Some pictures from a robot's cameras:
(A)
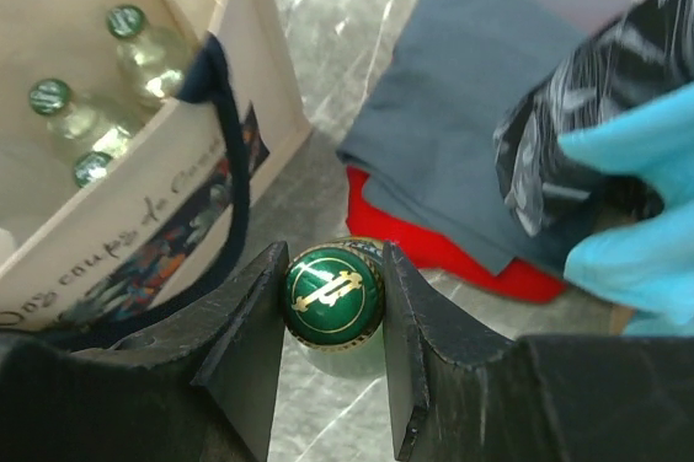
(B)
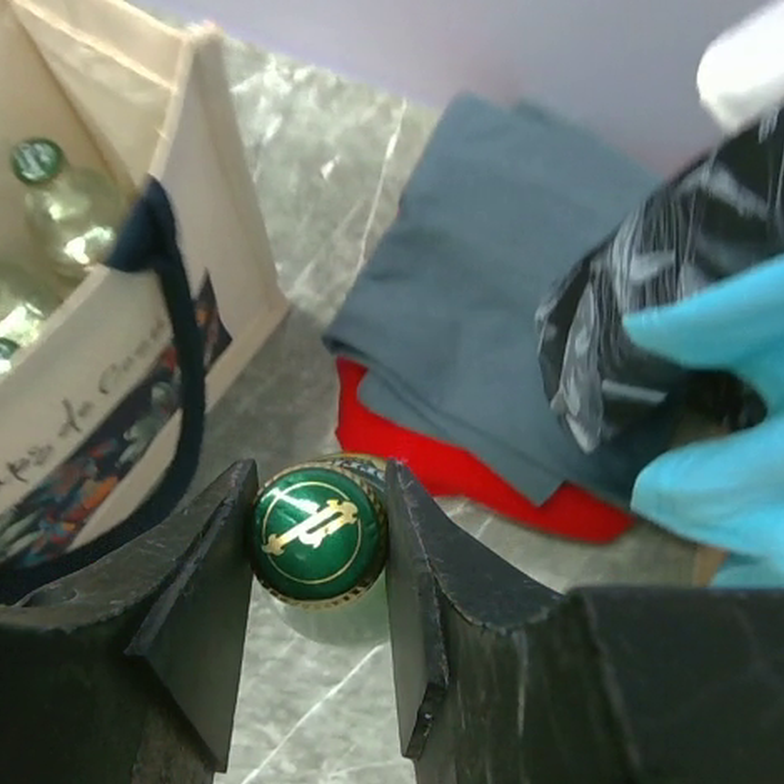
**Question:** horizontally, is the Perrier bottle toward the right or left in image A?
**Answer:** Left

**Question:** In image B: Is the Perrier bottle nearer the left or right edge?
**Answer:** Left

